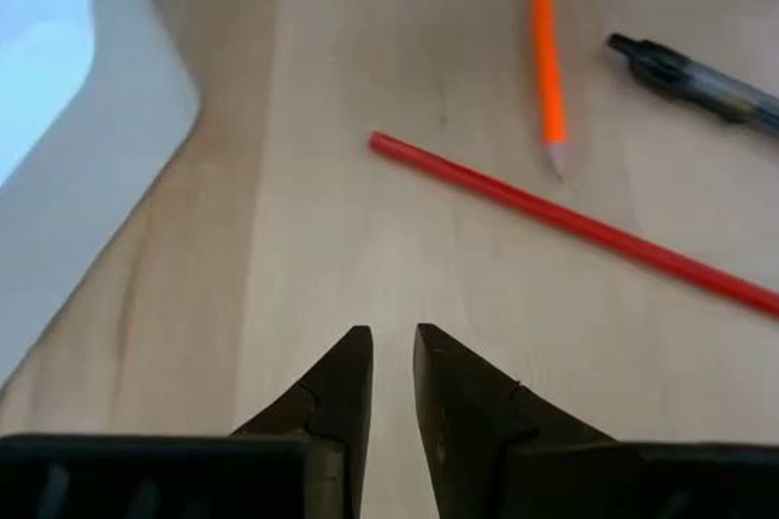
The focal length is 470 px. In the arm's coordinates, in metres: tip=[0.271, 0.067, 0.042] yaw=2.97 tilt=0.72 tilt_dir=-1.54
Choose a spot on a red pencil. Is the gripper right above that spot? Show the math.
Red pencil: pixel (595, 229)
Spot straight below the gripper: (409, 375)
Error right in the picture ≈ 0.067 m
Error up in the picture ≈ 0.048 m
Picture right, in the arm's axes = (cos(yaw), sin(yaw)) = (cos(2.97), sin(2.97)) = (-0.985, 0.171)
Picture up, in the arm's axes = (-sin(yaw), cos(yaw)) = (-0.171, -0.985)
Move = error right * picture right + error up * picture up = 0.067 * (-0.985, 0.171) + 0.048 * (-0.171, -0.985) = (-0.074, -0.036) m
New position = tip + move = (0.271, 0.067) + (-0.074, -0.036) = (0.197, 0.031) m
Distance to move = sqrt((-0.074)^2 + (-0.036)^2) = 0.082 m
Lined up (within 0.02 m)? 0.082 >= 0.02, so no
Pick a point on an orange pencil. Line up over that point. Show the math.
Orange pencil: pixel (548, 72)
Spot straight below the gripper: (409, 375)
Error right in the picture ≈ 0.059 m
Error up in the picture ≈ 0.114 m
Picture right, in the arm's axes = (cos(yaw), sin(yaw)) = (cos(2.97), sin(2.97)) = (-0.985, 0.171)
Picture up, in the arm's axes = (-sin(yaw), cos(yaw)) = (-0.171, -0.985)
Move = error right * picture right + error up * picture up = 0.059 * (-0.985, 0.171) + 0.114 * (-0.171, -0.985) = (-0.078, -0.102) m
New position = tip + move = (0.271, 0.067) + (-0.078, -0.102) = (0.193, -0.035) m
Distance to move = sqrt((-0.078)^2 + (-0.102)^2) = 0.128 m
Lined up to begin with (within 0.02 m)? 0.128 >= 0.02, so no
